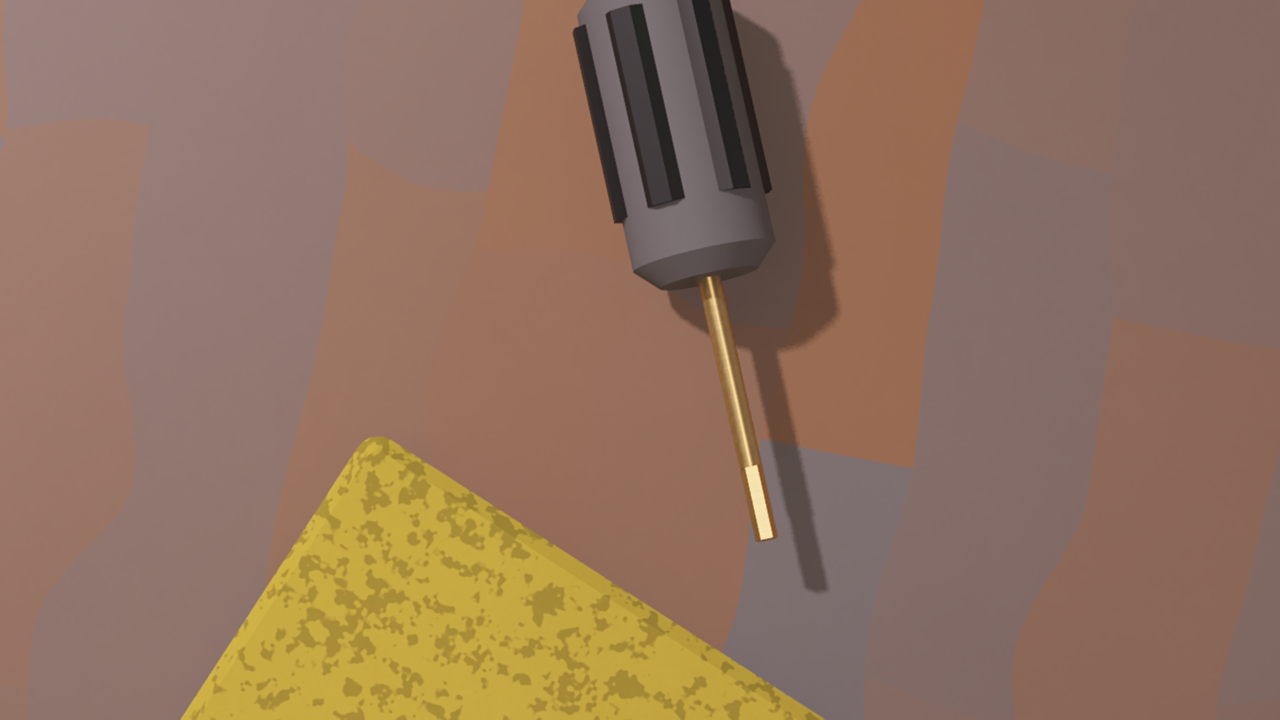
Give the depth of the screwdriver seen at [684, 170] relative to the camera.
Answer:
51.6 cm.
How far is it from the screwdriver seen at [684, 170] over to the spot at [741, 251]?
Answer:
1.3 cm.
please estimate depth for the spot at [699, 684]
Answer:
49.8 cm.
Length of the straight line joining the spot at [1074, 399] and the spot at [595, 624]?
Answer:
7.9 cm.
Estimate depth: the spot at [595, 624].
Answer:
49.9 cm.
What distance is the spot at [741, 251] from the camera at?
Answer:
51.8 cm.
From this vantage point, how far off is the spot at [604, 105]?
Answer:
52.3 cm.
